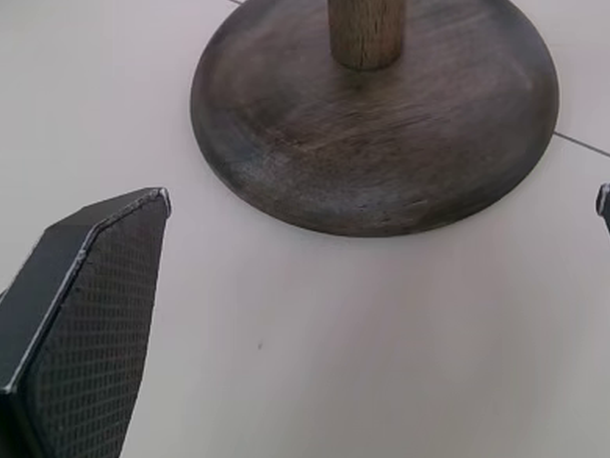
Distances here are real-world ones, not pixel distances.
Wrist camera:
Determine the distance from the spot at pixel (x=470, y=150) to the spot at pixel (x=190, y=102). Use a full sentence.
As the crow flies, the spot at pixel (x=470, y=150) to the spot at pixel (x=190, y=102) is 12.2 cm.
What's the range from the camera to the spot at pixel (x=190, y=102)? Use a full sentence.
From the look of it, the spot at pixel (x=190, y=102) is 27.2 cm from the camera.
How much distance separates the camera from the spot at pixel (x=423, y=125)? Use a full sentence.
The distance between the camera and the spot at pixel (x=423, y=125) comes out to 24.2 cm.
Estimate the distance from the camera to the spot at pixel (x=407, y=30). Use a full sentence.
In this image, the depth of the spot at pixel (x=407, y=30) is roughly 26.6 cm.
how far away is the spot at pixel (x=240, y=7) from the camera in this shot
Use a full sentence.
The distance between the camera and the spot at pixel (x=240, y=7) comes out to 29.4 cm.
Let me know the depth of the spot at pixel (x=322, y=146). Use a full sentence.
The picture puts the spot at pixel (x=322, y=146) at a depth of 23.9 cm.
